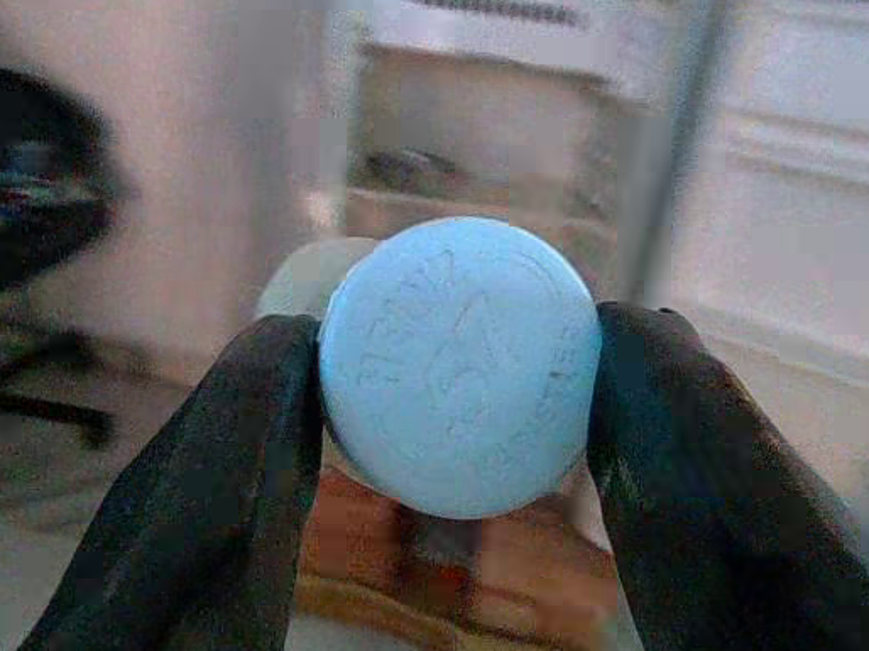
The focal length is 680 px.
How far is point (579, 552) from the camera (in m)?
0.889
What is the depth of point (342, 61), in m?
0.838
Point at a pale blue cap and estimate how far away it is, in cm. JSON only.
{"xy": [460, 364], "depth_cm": 8.9}
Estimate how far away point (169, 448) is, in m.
0.068
